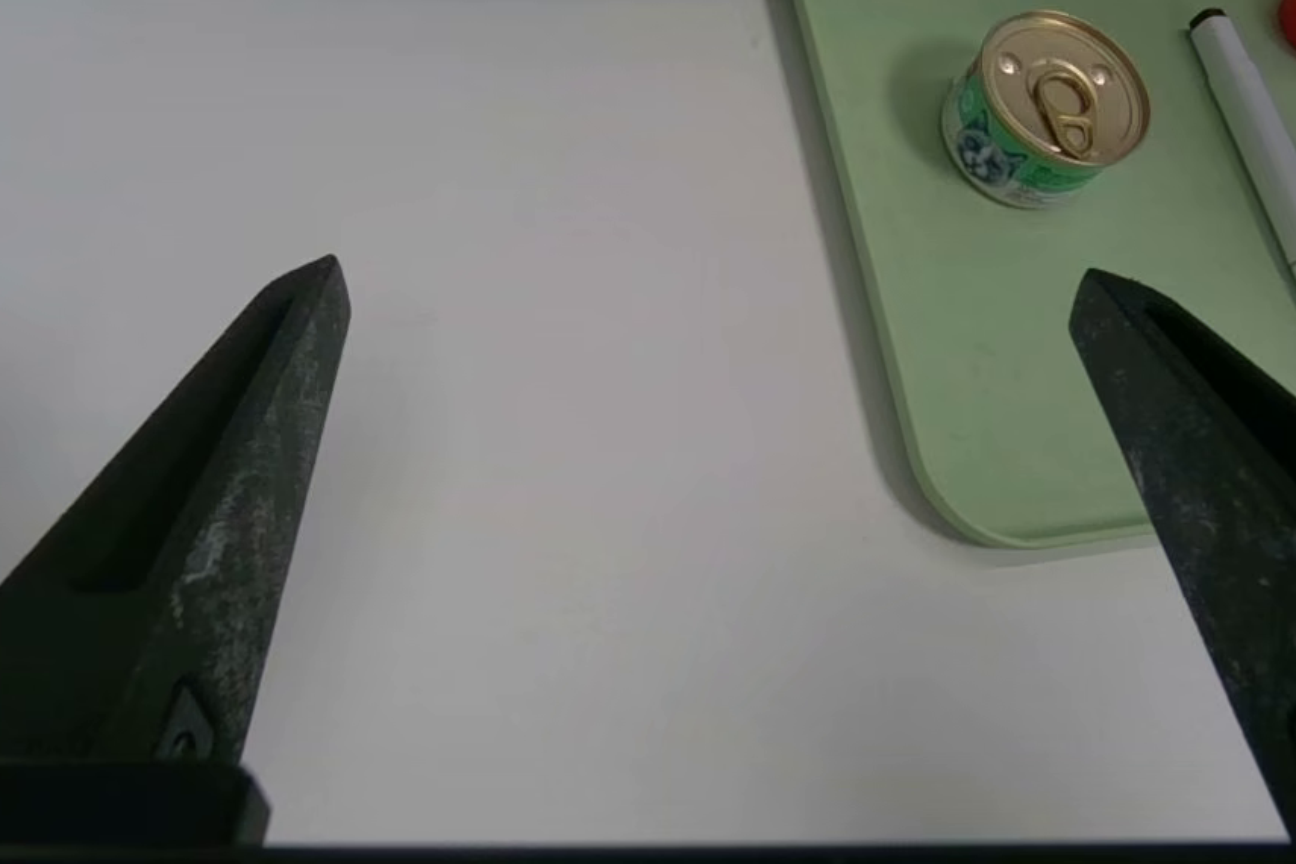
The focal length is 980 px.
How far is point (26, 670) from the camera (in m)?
0.07
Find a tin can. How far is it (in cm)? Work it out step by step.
Pixel: (1046, 111)
Edge pixels: (991, 196), (1100, 32)
Apparent size = √((1100 - 991)² + (196 - 32)²) = 197 px
Real size ≈ 7.3 cm
Distance from the camera = focal length × real size / apparent size = 980 × 7.3 / 197 = 36.3 cm
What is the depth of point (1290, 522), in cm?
8.4
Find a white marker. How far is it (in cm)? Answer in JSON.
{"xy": [1269, 153], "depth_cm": 38.4}
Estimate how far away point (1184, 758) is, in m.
0.29
